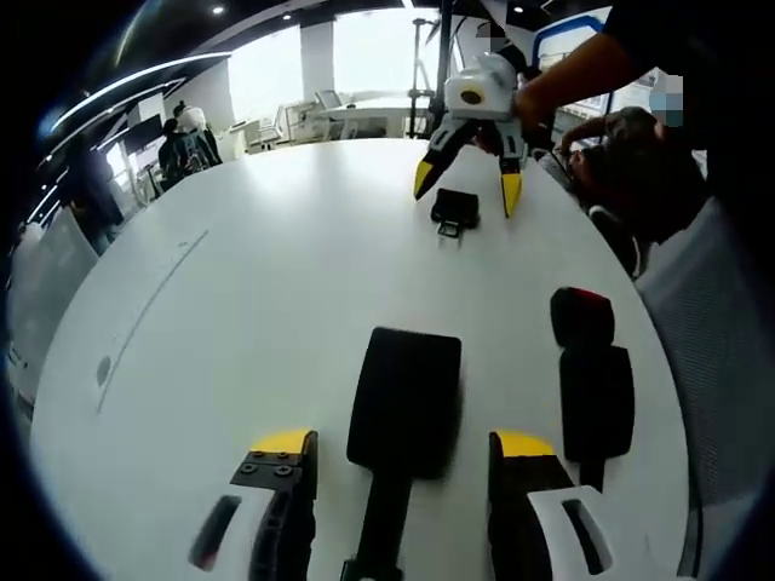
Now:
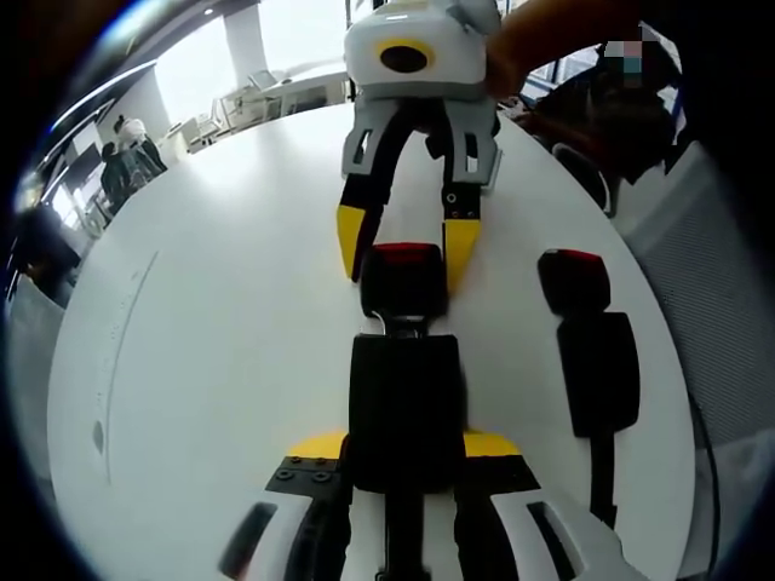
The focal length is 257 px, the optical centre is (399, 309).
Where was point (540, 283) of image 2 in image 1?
[550, 317]
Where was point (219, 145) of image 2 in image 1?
[278, 153]
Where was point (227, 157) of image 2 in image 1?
[283, 165]
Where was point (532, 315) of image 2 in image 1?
[538, 343]
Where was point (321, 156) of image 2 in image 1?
[372, 181]
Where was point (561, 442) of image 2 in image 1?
hidden
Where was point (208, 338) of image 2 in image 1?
[240, 310]
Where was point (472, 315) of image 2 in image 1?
[483, 334]
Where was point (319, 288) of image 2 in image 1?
[350, 289]
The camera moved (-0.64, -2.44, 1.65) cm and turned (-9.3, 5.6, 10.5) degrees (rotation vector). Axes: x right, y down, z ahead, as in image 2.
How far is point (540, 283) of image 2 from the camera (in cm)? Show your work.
Match in image 1: (550, 317)
Lens distortion: too large to triangulate
Depth ≈ 17.5 cm
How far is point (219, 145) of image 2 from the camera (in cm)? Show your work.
Match in image 1: (278, 153)
Lens distortion: too large to triangulate
Depth ≈ 40.3 cm
